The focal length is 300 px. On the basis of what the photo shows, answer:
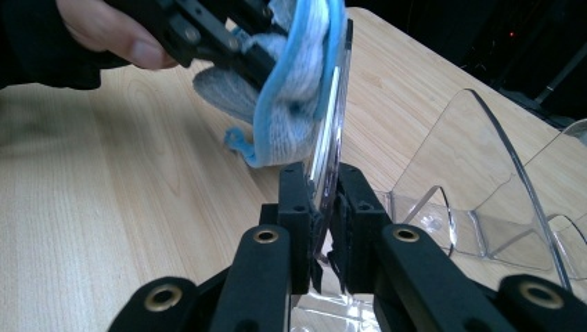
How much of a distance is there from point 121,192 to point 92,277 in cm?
6.7

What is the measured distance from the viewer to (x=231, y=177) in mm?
262

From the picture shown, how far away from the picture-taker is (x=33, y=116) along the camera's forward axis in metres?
0.273

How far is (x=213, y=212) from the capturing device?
23.5 cm

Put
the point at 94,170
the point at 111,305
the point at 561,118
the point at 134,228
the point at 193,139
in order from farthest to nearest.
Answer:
1. the point at 561,118
2. the point at 193,139
3. the point at 94,170
4. the point at 134,228
5. the point at 111,305

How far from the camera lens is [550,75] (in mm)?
1729

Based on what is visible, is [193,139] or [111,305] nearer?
[111,305]

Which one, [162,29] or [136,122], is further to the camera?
[136,122]

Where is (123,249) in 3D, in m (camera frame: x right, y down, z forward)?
(-0.115, 0.057, 0.204)

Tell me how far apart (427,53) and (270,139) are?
45.2cm

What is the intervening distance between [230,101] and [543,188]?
33.3cm

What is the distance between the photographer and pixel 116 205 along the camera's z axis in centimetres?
22.6

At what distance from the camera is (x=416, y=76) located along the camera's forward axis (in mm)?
445

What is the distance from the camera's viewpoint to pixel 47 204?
218 millimetres

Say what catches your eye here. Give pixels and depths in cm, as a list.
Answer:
- blue cloth [298, 90]: 15.9 cm

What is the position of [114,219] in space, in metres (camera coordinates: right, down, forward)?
(-0.130, 0.039, 0.218)

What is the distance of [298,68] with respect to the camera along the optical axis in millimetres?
152

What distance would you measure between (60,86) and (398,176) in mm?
291
